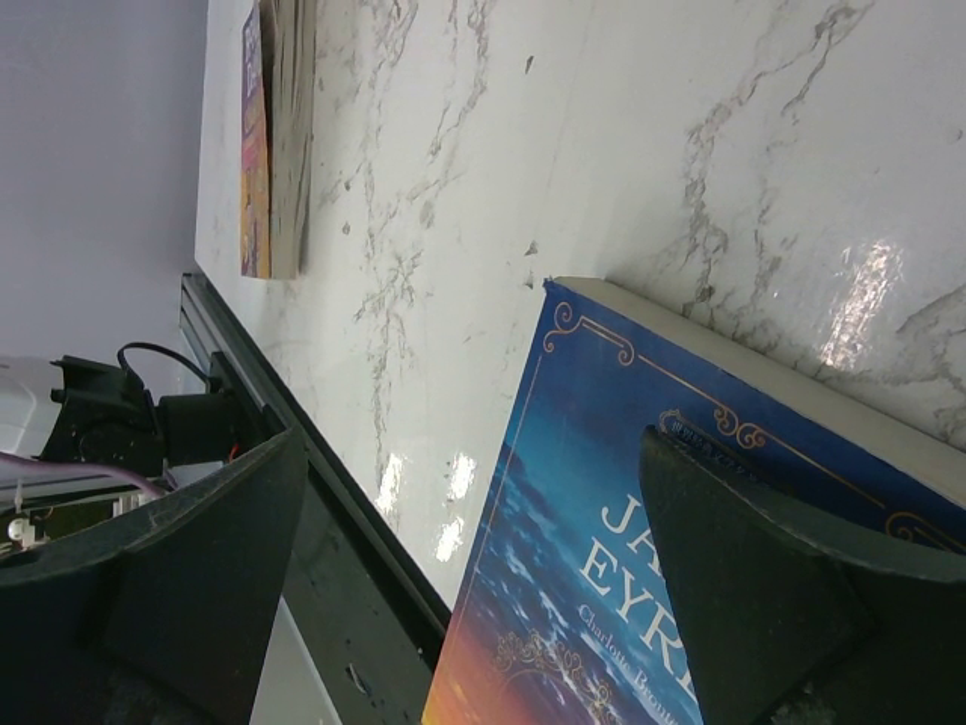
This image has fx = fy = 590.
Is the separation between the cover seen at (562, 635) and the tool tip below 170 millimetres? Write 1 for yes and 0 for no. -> 1
